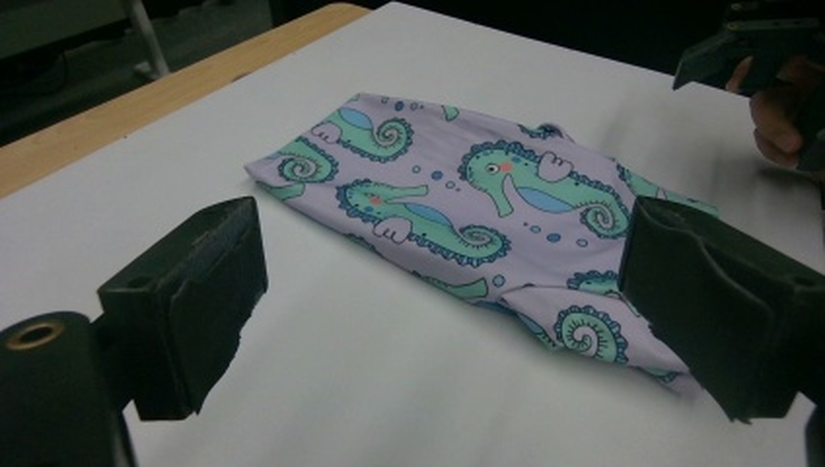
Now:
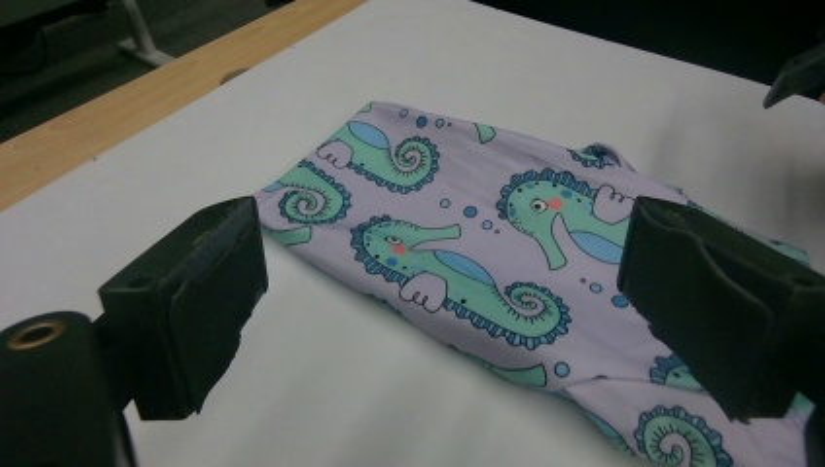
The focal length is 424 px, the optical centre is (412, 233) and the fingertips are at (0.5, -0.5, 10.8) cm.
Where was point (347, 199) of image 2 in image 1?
[335, 166]
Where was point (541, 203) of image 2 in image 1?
[495, 166]
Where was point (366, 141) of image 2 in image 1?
[353, 123]
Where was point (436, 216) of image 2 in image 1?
[409, 179]
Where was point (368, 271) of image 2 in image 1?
[349, 215]
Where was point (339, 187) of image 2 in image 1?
[329, 157]
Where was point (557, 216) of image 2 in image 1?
[507, 177]
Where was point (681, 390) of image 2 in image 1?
[591, 293]
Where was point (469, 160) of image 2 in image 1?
[437, 135]
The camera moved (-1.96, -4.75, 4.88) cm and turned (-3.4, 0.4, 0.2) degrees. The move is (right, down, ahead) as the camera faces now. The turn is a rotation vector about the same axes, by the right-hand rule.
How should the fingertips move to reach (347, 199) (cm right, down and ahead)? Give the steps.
In image 1: (335, 166)
Lens distortion: small
With the camera's turn undone = (335, 166) rotated by (3.4, -0.4, -0.2) degrees = (331, 140)
Parallax in y = 140 - 199 = -59 px
Pixels from centre = 140 - 233 = -93 px
Depth = (focal length * move down - pixels from centre * move ahead) / parallax = (424 * (-4.75) - (-93) * 4.88) / (-59) = (-2014 - (-453.84)) / (-59) = -1560.16 / (-59) = 26.4 cm
Right of the camera = (x - centre x) * depth / focal length = (347 - 412) * 26.4 / 424 = -4.0 cm
Down from the camera = (y - centre y) * depth / focal length = (199 - 233) * 26.4 / 424 = -2.1 cm
Offset = (right, down, depth) - fingertips = (-4.0, -2.1, 26.4) - (0.5, -0.5, 10.8) = (-4.5, -1.6, 15.6) cm
Is that point where the fingertips would close? no
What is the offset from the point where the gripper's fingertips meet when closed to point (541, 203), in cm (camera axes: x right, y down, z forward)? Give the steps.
In image 1: (495, 166)
Lens distortion: small
With the camera's turn undone = (495, 166) rotated by (3.4, -0.4, -0.2) degrees = (493, 140)
Parallax in y = 140 - 203 = -63 px
Pixels from centre = 140 - 233 = -93 px
Depth = (focal length * move down - pixels from centre * move ahead) / parallax = (424 * (-4.75) - (-93) * 4.88) / (-63) = (-2014 - (-453.84)) / (-63) = -1560.16 / (-63) = 24.8 cm
Right of the camera = (x - centre x) * depth / focal length = (541 - 412) * 24.8 / 424 = 7.5 cm
Down from the camera = (y - centre y) * depth / focal length = (203 - 233) * 24.8 / 424 = -1.8 cm
Offset = (right, down, depth) - fingertips = (7.5, -1.8, 24.8) - (0.5, -0.5, 10.8) = (7.0, -1.3, 14.0) cm
Is that point where the fingertips would close? no
